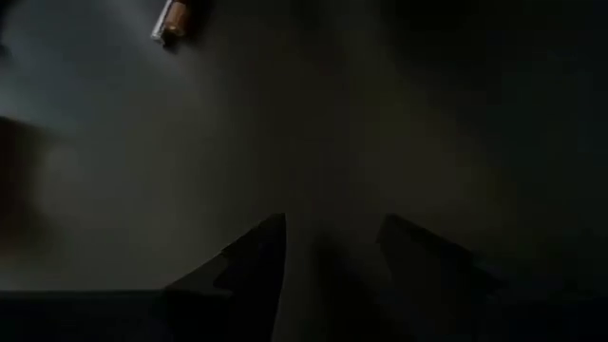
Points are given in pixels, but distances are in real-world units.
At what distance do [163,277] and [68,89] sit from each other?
194 mm

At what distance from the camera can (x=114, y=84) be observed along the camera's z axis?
215mm

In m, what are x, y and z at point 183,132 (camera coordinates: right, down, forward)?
(-0.067, -0.023, 0.169)

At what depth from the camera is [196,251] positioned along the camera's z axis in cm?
14.0

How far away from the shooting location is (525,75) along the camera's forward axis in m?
0.107

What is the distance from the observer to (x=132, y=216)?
0.164 meters

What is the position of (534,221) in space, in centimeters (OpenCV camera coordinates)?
(6.9, 1.5, 9.2)

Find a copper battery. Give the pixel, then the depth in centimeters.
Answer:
(176, 17), 20.1 centimeters

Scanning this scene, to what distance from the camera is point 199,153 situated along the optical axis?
6.25 inches

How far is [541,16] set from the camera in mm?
112

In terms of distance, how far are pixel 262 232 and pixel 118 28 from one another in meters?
0.242

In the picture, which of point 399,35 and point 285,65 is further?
point 285,65

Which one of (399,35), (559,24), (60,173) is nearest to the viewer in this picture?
(559,24)

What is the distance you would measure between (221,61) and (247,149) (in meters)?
0.063

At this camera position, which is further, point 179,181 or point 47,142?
point 47,142

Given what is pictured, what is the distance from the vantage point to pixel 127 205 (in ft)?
0.552

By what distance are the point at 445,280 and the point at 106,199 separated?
18.3cm

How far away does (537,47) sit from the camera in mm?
109
